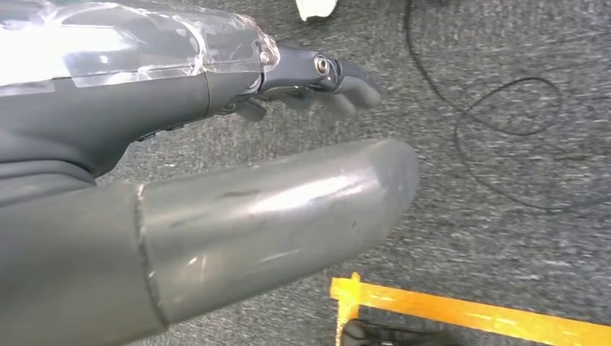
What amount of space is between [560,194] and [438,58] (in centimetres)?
29.3

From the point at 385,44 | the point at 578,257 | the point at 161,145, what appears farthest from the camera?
the point at 161,145

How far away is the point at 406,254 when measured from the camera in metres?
0.526

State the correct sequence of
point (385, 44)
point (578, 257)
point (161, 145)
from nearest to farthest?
point (578, 257), point (385, 44), point (161, 145)

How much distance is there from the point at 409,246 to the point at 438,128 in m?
0.209

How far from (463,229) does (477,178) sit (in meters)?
0.086

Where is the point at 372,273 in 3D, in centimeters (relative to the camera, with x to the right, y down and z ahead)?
(11.7, 18.1, 54.6)

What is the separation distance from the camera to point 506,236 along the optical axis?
46.9 cm

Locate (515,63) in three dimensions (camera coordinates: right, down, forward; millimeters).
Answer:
(343, -175, 503)

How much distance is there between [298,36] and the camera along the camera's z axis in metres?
0.704

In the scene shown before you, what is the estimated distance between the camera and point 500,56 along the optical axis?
1.688ft

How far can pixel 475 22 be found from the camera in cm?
54.0

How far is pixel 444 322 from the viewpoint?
48.4 cm

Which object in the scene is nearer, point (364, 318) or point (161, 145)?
point (364, 318)

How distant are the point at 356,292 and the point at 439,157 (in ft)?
0.907

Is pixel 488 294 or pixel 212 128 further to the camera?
pixel 212 128

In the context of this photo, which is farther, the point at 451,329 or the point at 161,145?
the point at 161,145

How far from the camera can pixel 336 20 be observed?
2.182 feet

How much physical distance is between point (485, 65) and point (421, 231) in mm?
300

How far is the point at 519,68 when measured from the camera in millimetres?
500

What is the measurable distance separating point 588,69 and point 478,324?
1.362 ft

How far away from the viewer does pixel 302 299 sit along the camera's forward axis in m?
0.593

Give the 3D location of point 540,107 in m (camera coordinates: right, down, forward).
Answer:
(0.364, -0.098, 0.477)
